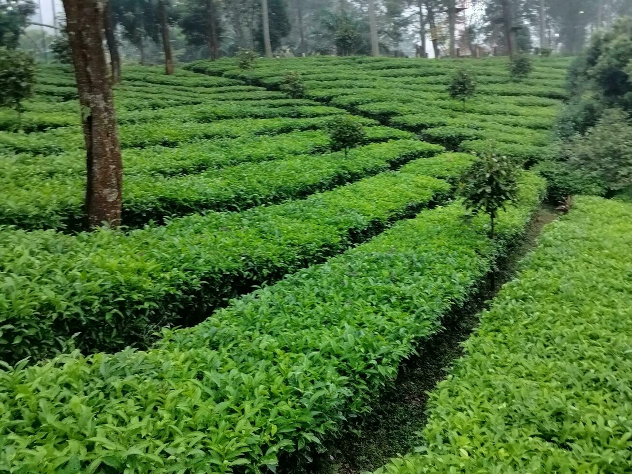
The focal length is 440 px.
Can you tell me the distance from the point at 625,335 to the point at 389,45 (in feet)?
158

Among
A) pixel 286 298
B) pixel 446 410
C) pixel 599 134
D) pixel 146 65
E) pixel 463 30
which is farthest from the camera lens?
pixel 463 30

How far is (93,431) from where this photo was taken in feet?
7.79

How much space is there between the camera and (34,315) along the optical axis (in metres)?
3.50

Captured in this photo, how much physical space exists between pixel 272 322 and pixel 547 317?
2.65 metres

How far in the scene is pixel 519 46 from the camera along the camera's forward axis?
36125mm

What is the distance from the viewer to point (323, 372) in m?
3.31

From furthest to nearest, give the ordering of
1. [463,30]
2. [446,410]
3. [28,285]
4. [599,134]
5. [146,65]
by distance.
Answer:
1. [463,30]
2. [146,65]
3. [599,134]
4. [28,285]
5. [446,410]

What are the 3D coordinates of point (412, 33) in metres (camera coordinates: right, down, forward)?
(10.00, -21.08, 45.31)

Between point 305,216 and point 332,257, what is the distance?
1119mm

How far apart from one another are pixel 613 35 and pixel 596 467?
1997 cm

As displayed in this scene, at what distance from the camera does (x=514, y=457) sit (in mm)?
2586

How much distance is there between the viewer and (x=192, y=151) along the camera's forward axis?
393 inches

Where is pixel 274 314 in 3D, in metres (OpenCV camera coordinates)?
(-0.39, 0.75, 4.21)

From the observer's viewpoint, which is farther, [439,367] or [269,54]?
[269,54]

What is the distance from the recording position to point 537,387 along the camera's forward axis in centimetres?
321

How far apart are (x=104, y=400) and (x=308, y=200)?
5.42 m

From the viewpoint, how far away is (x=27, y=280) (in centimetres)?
370

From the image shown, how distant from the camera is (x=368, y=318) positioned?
4.14 meters

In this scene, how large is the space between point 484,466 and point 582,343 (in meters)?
1.84

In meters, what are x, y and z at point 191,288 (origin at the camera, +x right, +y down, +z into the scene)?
(-1.30, 0.54, 4.58)

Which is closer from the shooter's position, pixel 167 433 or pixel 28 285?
pixel 167 433

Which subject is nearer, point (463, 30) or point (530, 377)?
point (530, 377)
